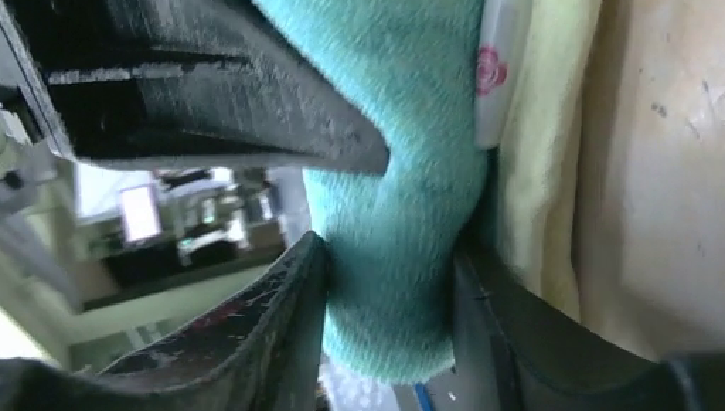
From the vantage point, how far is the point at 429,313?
140mm

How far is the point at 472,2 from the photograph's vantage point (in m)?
0.106

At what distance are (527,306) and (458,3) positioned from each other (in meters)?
0.053

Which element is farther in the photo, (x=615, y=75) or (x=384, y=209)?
(x=384, y=209)

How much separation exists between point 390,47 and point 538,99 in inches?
1.11

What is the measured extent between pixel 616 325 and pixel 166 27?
0.112 m

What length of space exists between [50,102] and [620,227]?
4.90 inches

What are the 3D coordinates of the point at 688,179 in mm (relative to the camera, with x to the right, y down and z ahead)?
(50, -4, 90)

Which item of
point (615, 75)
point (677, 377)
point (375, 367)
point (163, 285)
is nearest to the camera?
point (677, 377)

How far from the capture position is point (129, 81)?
0.483 ft

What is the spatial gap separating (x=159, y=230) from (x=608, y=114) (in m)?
3.807

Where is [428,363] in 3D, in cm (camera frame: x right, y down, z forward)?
(1.6, 3.7, 14.6)

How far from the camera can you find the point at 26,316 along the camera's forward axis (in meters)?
4.242

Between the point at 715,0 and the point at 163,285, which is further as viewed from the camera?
the point at 163,285

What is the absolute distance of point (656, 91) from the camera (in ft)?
0.300

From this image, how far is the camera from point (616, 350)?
7.7 centimetres

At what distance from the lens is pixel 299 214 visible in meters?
0.659

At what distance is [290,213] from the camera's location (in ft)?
2.393

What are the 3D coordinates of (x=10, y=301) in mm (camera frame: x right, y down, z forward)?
(-2257, 606, 4148)

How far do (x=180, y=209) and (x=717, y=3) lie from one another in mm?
3752

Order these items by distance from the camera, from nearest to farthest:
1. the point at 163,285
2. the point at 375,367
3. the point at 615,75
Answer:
the point at 615,75, the point at 375,367, the point at 163,285

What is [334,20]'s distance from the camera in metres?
0.106

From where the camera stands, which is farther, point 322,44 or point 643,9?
point 322,44
